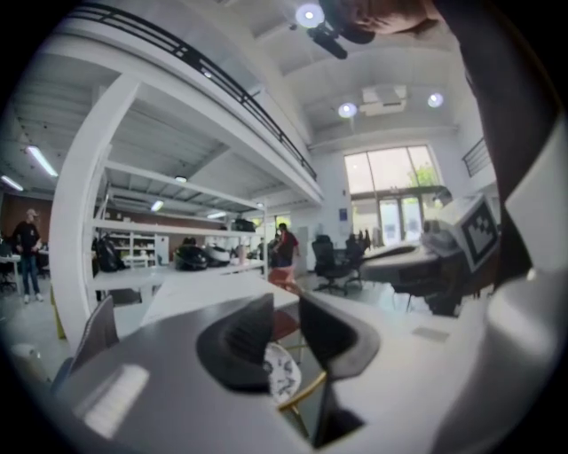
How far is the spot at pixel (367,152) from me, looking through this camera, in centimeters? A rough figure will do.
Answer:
I'd estimate 339 cm.
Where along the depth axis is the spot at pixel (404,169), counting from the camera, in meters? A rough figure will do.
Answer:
Its depth is about 2.80 m.
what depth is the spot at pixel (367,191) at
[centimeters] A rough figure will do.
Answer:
Roughly 335 cm.
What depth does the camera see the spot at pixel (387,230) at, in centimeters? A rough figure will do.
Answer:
About 304 cm from the camera.
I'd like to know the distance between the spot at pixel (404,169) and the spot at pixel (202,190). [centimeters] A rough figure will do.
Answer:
The distance is about 460 cm.
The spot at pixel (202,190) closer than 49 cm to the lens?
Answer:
No.
